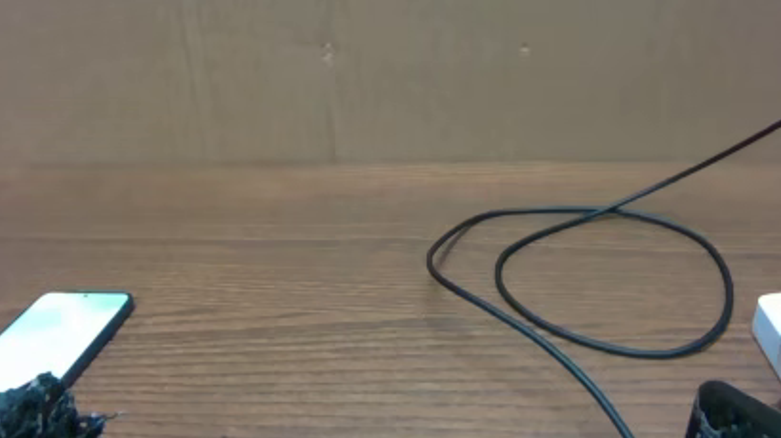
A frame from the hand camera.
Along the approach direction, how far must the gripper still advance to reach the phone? 10.3 inches
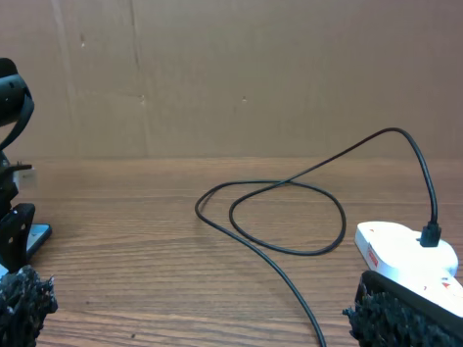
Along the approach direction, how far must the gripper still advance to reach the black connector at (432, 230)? 6.8 inches
